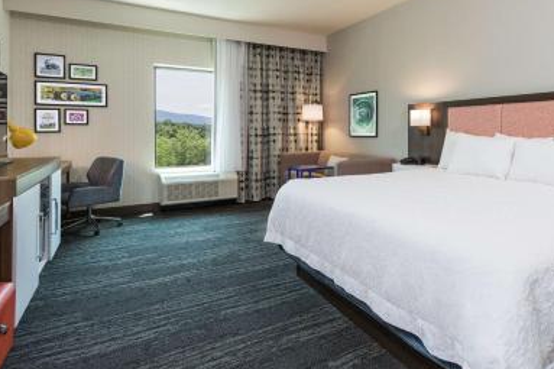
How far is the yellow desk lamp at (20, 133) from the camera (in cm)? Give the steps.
Endpoints: (7, 138), (37, 138)
Actual span ≈ 23.8 cm
Apparent span = 37 − 7 = 30 px
Focal length ≈ 360 px
Depth = focal length × actual span ÷ apparent span = 360 × 23.8 ÷ 30 = 285.6 cm
